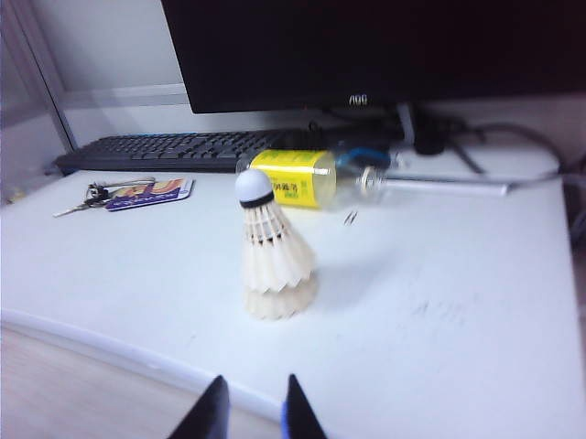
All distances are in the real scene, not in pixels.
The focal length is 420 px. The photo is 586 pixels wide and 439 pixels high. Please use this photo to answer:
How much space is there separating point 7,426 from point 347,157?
1.347 feet

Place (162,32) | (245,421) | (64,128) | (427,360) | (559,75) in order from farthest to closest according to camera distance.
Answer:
(64,128) > (162,32) > (559,75) > (245,421) > (427,360)

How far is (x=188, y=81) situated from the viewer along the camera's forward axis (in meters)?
0.616

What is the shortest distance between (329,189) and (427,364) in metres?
0.231

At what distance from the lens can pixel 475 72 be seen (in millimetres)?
435

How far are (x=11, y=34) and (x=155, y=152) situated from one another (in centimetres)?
42.0

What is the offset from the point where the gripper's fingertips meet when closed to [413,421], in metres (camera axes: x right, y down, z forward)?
(0.073, 0.077, 0.139)

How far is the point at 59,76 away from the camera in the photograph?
2.911 feet

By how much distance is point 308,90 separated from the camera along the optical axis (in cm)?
53.2

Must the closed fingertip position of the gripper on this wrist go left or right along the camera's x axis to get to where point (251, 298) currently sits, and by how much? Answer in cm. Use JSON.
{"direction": "left", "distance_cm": 2.8}

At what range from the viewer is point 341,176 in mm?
457

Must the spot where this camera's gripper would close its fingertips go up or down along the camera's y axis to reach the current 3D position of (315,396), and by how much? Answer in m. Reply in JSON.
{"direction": "down", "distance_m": 0.073}

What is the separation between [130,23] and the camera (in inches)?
29.42

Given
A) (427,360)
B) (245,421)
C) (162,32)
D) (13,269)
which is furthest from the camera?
(162,32)

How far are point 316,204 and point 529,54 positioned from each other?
0.256 m

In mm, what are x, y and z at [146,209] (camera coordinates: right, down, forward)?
(-200, -11, 549)

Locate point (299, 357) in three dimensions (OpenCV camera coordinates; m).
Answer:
(0.001, 0.096, 0.287)

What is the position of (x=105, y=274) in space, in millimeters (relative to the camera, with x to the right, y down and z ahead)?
(-194, 57, 422)

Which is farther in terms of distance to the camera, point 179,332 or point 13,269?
point 13,269

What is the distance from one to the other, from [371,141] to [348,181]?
0.432ft

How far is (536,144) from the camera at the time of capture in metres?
0.524

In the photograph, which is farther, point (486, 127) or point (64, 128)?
point (64, 128)

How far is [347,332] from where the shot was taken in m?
0.301

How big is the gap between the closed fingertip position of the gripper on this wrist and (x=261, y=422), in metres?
0.243

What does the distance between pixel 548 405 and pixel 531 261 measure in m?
0.137

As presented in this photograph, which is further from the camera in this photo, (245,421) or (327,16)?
(327,16)

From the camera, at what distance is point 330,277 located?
0.359m
